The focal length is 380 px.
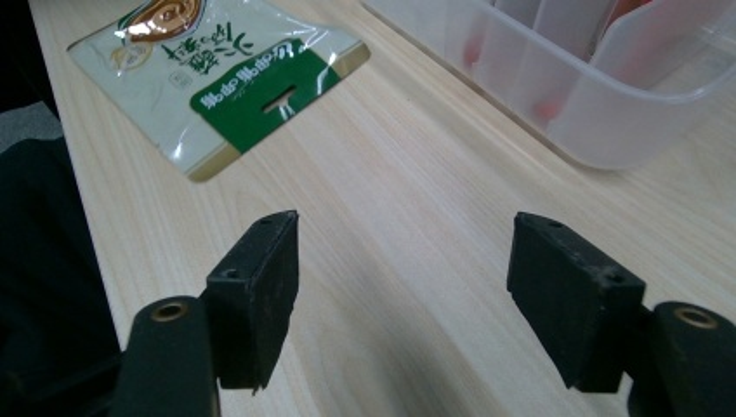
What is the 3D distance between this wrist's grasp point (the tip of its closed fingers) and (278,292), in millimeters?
43

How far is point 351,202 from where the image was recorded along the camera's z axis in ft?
0.570

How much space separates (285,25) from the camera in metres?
0.254

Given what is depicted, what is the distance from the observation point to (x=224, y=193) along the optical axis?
18.3 centimetres

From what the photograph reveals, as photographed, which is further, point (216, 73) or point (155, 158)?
point (216, 73)

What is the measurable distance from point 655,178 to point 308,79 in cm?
18.2

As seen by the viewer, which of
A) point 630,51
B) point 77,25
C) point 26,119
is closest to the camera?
point 630,51

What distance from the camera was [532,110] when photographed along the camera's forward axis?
0.556 feet

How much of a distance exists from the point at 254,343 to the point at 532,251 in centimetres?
6.5

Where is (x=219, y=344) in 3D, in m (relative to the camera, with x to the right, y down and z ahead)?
(-0.027, 0.025, 0.068)

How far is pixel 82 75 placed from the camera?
0.246 meters

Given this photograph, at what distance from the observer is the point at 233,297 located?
66mm

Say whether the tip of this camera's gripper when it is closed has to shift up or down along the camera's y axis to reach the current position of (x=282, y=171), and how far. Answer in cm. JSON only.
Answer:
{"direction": "up", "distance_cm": 2.5}

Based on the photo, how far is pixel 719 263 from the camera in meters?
0.144

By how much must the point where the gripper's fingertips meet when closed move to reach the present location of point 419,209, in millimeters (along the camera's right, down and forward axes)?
(14, -6, 56)

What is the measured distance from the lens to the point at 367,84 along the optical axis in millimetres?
216

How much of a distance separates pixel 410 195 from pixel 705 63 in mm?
178

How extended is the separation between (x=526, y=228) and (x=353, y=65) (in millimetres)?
169

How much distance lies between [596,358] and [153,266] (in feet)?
0.546

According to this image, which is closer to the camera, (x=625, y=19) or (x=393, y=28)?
(x=625, y=19)

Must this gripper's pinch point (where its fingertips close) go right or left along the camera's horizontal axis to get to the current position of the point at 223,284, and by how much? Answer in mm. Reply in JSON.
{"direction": "left", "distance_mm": 34}

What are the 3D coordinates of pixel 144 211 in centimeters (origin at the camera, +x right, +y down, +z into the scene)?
(-10.8, 0.1, 18.2)

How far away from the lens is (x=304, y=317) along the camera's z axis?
0.147 meters

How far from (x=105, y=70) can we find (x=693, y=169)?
1.103 ft

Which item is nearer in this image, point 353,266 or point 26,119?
point 353,266

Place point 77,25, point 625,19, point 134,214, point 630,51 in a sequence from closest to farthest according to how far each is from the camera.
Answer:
1. point 625,19
2. point 630,51
3. point 134,214
4. point 77,25

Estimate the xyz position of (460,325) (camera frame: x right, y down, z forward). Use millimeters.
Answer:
(35, 44, 140)
